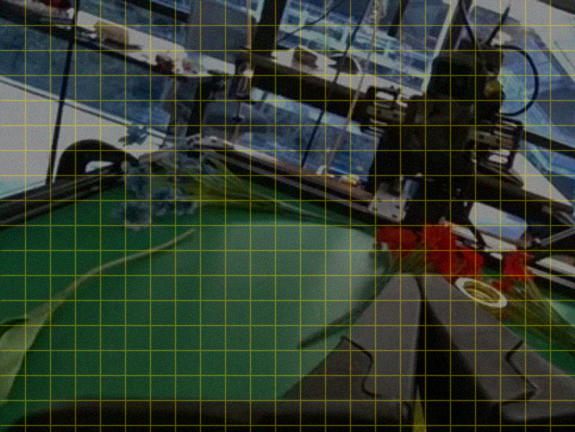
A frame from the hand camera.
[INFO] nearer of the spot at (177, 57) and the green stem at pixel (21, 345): The green stem at pixel (21, 345).
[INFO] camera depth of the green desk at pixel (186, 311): 19 in.
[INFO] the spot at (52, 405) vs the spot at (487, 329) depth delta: 11 in.
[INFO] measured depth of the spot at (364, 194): 34 in.
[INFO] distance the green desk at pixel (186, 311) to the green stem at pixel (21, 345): 5 in.
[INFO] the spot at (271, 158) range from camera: 36 in.
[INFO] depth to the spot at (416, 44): 124 in.
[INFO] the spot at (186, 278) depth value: 21 in.
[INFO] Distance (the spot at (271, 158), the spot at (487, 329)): 34 in.
